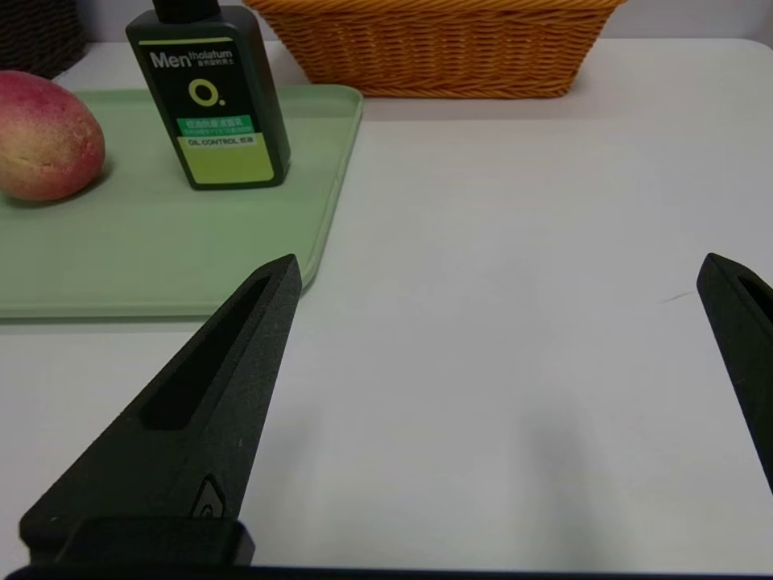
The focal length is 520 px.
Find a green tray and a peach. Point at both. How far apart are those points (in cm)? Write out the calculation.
Green tray: at (138, 250), depth ≈ 29.9 cm
Peach: at (27, 127), depth ≈ 30.2 cm
Offset in the image plane ≈ 9.9 cm
Depth offset = 30.2 - 29.9 = 0.3 cm
Straight-line distance = √(offset in the image plane² + depth offset²) = √(9.9² + 0.3²) = 9.9 cm
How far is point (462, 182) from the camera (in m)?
0.35
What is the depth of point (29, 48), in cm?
46.8
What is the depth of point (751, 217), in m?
0.32
